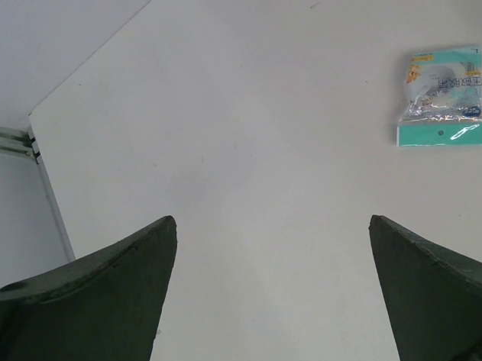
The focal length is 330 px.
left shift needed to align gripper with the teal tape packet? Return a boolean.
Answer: false
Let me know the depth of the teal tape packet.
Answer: 0.30 metres
